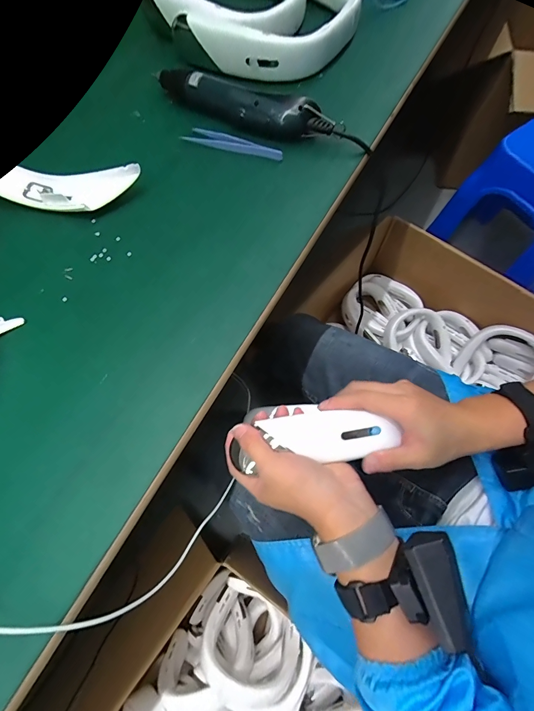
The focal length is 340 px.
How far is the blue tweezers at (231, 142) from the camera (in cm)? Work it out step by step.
Edge pixels: (182, 136), (282, 159)
Actual size across the view ≈ 12.0 cm
Size in the image = √((282 - 182)² + (159 - 136)²) = 103 px
Depth = focal length · actual size / size in the image = 340 · 12.0 / 103 = 39.6 cm
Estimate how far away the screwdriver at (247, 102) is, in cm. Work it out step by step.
Edge pixels: (158, 81), (335, 126)
Actual size across the view ≈ 21.6 cm
Size in the image = √((335 - 158)² + (126 - 81)²) = 183 px
Depth = focal length · actual size / size in the image = 340 · 21.6 / 183 = 40.1 cm
